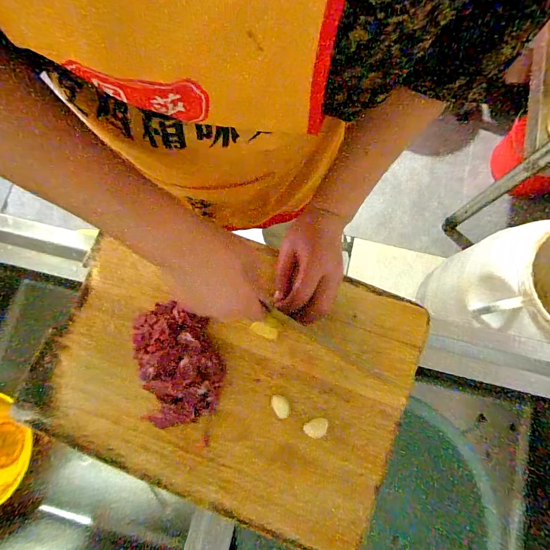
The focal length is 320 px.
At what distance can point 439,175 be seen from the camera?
4.335 ft

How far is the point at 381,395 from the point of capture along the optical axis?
40.0 centimetres

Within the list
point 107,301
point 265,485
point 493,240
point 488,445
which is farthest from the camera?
point 493,240

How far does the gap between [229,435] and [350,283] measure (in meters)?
0.241

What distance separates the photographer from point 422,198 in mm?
1333

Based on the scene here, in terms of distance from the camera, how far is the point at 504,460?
0.608 meters

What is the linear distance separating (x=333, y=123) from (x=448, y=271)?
0.810 m

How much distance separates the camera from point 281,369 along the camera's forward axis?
39.9 cm

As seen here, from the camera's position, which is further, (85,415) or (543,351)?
(543,351)

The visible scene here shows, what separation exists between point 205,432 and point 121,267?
240mm

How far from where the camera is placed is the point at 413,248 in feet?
4.279

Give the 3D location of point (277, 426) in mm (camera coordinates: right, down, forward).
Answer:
(3, 182, 386)

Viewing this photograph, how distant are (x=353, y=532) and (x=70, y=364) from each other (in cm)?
38.6

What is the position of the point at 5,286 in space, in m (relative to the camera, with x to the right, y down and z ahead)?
(-0.527, 0.023, 0.628)

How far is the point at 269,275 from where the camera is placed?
41.2 cm

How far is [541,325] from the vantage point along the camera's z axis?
2.274 ft

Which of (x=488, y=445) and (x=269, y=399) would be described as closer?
(x=269, y=399)

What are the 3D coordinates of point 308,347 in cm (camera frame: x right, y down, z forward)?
(4.3, 9.3, 40.9)

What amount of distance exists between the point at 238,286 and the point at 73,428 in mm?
259

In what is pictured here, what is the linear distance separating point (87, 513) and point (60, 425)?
31.6 cm

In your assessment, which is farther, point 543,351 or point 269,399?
point 543,351

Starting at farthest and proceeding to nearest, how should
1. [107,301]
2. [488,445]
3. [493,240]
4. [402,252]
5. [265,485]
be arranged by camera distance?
[402,252], [493,240], [488,445], [107,301], [265,485]

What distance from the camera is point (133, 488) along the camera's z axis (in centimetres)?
58.6
